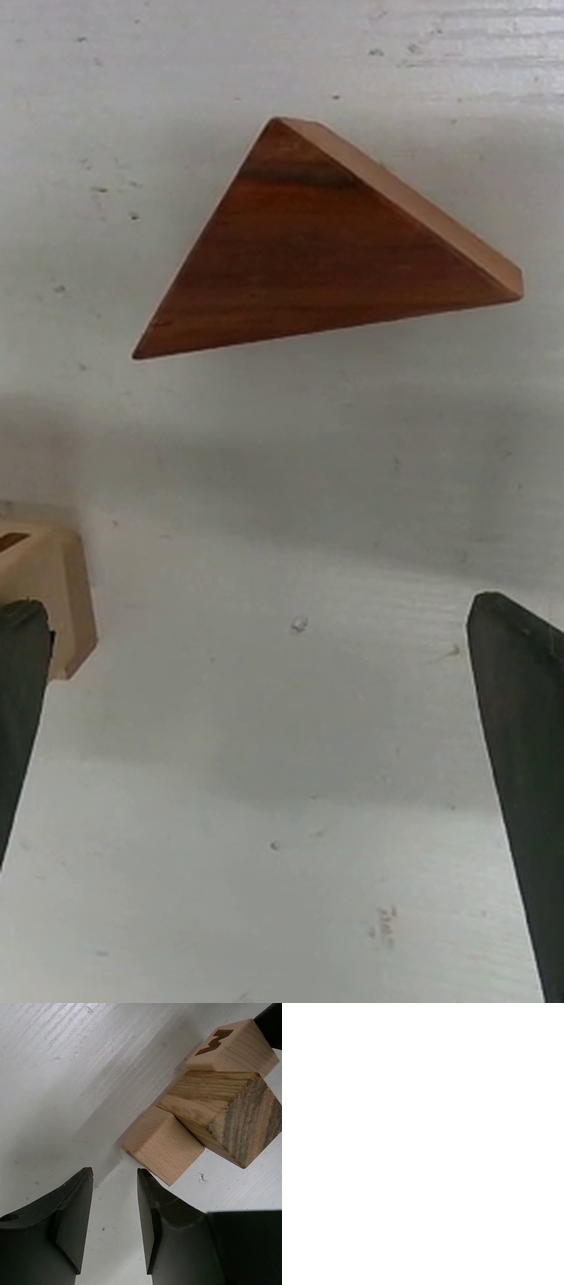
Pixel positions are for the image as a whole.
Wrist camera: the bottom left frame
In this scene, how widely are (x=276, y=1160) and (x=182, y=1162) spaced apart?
4.77 inches

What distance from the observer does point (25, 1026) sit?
0.127 m

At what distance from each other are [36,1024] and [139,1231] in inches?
6.39

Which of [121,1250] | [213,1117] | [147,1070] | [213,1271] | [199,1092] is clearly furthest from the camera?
[121,1250]

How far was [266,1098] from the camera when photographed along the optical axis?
0.318 ft

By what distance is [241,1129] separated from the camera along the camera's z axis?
0.322ft

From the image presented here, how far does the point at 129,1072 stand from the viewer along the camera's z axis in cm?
15.2

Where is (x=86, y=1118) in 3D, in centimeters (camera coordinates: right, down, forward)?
(-3.6, -1.6, 15.2)

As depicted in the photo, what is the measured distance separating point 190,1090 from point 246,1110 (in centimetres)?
3.6

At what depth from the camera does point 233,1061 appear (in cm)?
12.1

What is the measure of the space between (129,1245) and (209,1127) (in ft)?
0.452

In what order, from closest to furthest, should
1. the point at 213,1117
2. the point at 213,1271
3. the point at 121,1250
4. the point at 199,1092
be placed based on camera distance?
the point at 213,1271, the point at 213,1117, the point at 199,1092, the point at 121,1250

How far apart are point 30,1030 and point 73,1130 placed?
6.2cm

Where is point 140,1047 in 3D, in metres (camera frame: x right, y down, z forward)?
(-0.001, -0.060, 0.149)

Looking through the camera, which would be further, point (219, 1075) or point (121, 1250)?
point (121, 1250)

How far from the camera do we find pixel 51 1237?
67 mm

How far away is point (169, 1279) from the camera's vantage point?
0.214ft

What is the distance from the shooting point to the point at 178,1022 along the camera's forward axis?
0.497ft

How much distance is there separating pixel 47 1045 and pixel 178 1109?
0.083 meters

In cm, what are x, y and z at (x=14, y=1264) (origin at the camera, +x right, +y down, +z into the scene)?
(-2.9, 2.7, 5.1)

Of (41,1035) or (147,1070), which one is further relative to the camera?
(147,1070)

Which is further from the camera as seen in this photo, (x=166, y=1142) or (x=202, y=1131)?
(x=166, y=1142)

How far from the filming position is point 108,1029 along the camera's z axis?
140mm
